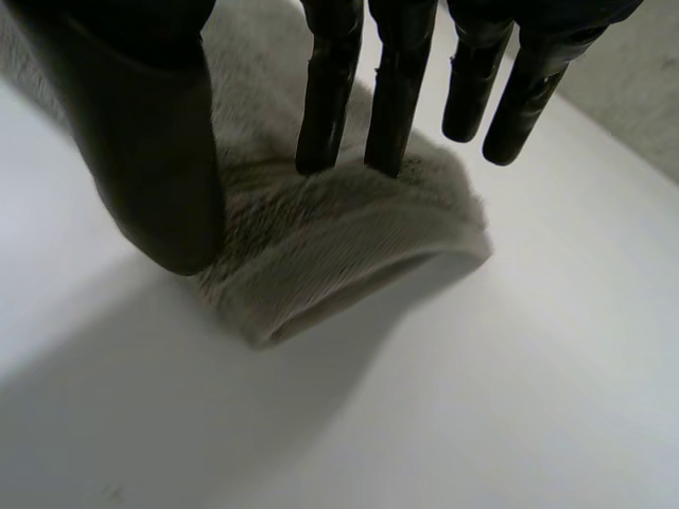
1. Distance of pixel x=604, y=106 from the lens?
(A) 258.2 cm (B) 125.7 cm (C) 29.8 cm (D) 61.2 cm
D
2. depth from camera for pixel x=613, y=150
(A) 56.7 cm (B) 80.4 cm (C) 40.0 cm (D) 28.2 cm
A
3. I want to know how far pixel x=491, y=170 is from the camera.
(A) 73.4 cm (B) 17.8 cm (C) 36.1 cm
C
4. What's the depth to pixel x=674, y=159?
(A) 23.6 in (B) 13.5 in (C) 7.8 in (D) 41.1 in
A
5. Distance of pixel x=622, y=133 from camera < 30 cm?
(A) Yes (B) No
B
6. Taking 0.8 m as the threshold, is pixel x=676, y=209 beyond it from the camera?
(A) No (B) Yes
A
